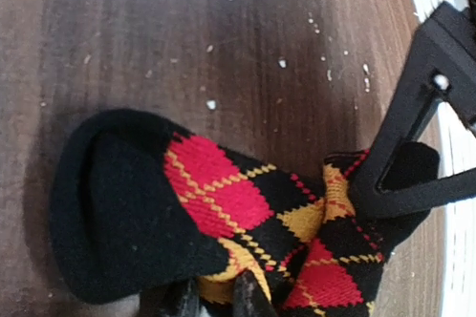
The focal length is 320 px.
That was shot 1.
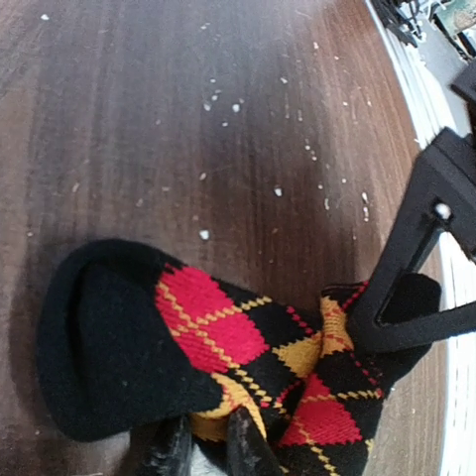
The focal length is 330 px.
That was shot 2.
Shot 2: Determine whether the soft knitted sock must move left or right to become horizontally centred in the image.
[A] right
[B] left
A
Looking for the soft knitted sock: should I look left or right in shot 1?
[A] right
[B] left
B
